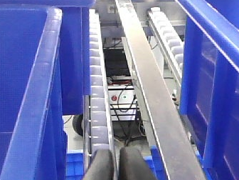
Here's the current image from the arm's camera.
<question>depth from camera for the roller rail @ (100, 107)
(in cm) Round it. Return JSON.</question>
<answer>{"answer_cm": 52}</answer>
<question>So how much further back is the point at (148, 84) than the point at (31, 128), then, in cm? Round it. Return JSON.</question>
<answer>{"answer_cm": 29}</answer>
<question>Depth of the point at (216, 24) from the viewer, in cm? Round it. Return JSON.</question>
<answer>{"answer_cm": 30}</answer>
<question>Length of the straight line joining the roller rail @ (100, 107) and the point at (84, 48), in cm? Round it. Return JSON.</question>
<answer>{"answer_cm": 11}</answer>
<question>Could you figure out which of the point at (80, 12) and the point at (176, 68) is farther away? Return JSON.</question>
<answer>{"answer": "point at (176, 68)"}</answer>
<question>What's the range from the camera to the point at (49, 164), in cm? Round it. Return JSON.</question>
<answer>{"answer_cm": 25}</answer>
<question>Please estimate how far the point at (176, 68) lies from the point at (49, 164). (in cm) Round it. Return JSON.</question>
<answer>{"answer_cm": 46}</answer>
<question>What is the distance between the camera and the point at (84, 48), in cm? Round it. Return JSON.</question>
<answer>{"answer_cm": 44}</answer>
